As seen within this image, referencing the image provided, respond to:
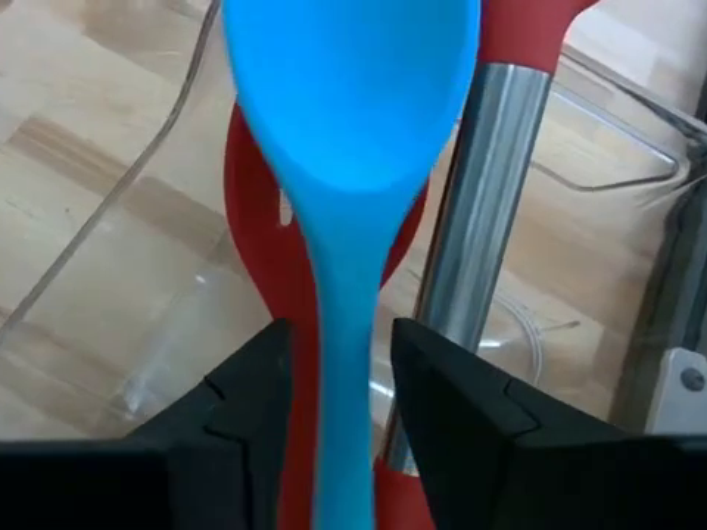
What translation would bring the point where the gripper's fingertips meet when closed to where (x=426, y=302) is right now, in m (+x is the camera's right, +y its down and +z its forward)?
(0.017, -0.009, 0.008)

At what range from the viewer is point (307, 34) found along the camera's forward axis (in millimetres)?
89

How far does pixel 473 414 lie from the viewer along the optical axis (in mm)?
71

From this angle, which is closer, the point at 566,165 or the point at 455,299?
the point at 455,299

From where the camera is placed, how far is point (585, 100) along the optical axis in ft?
0.891

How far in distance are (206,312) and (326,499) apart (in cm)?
10.9

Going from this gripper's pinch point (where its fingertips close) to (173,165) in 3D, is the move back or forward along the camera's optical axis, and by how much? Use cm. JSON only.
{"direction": "forward", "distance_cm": 9.3}

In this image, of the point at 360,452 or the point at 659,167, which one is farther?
the point at 659,167

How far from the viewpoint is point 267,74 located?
0.088m

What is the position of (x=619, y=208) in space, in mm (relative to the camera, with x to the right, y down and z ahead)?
(135, -29, 257)

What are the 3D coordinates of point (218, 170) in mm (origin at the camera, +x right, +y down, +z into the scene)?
(-60, -42, 208)

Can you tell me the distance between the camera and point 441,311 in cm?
11.6

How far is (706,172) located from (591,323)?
11.5 cm

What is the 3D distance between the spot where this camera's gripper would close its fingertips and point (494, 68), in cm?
7.1

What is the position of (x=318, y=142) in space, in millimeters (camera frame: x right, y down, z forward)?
(-7, -23, 92)

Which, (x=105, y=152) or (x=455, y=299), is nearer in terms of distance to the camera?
(x=455, y=299)

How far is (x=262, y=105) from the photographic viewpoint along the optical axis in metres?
0.089

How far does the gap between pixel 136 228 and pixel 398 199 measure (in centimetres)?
13.8

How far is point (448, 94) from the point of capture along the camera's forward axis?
0.316ft

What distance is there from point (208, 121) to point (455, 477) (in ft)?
0.613

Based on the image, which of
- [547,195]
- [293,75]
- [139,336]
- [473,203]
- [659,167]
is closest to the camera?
[293,75]

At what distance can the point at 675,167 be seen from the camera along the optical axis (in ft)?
0.893

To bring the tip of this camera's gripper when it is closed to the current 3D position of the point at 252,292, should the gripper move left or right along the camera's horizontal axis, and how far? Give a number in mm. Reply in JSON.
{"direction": "left", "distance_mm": 42}

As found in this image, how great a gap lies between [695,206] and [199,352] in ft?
0.852

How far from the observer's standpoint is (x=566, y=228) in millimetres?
245

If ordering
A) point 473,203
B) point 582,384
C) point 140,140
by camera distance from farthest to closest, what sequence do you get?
point 582,384
point 140,140
point 473,203

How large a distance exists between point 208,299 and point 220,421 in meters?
0.138
